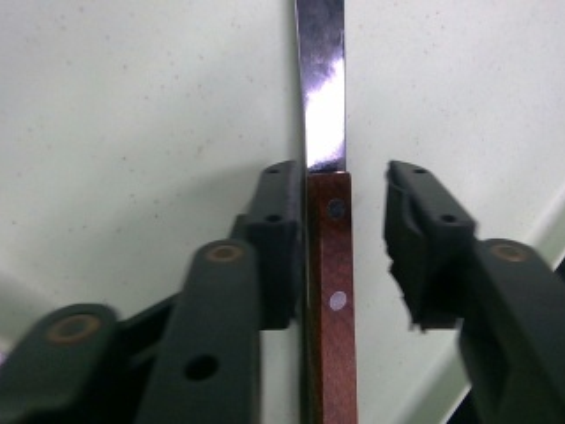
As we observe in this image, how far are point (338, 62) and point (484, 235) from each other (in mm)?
90

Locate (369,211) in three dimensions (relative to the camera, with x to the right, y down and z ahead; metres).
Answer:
(0.029, 0.000, 0.124)

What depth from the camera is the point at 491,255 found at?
0.218 ft

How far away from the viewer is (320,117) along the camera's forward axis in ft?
0.362

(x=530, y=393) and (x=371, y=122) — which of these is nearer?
(x=530, y=393)

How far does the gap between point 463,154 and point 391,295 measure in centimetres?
5.8

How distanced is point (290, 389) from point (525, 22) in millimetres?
157

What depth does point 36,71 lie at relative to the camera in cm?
8.6

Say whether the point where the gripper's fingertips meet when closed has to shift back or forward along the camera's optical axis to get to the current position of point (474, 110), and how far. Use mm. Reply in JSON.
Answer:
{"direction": "forward", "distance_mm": 26}

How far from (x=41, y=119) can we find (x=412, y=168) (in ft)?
0.283

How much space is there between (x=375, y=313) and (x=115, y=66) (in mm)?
107

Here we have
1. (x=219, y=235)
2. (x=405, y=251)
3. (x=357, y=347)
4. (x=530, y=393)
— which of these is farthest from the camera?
(x=357, y=347)

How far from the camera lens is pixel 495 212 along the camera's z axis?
0.476 ft

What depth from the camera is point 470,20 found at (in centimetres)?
12.6

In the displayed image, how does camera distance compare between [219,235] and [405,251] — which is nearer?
[405,251]

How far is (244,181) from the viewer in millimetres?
107

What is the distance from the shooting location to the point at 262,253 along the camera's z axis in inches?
3.04

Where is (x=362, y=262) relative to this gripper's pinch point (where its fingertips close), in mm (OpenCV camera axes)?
(13, 21, 20)

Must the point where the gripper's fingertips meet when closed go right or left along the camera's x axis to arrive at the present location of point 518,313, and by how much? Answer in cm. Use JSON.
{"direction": "right", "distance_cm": 2.1}

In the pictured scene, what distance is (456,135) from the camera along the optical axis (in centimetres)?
13.2

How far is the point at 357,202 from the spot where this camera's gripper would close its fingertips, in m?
0.018

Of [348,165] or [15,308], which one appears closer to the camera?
[15,308]

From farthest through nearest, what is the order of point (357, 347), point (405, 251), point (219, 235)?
point (357, 347), point (219, 235), point (405, 251)

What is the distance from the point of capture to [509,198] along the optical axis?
0.147 metres

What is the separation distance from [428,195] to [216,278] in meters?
0.049

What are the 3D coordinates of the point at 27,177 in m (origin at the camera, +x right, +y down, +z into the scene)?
(-0.056, -0.008, 0.089)

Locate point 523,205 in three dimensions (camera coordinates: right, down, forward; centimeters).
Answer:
(10.0, -0.3, 15.0)
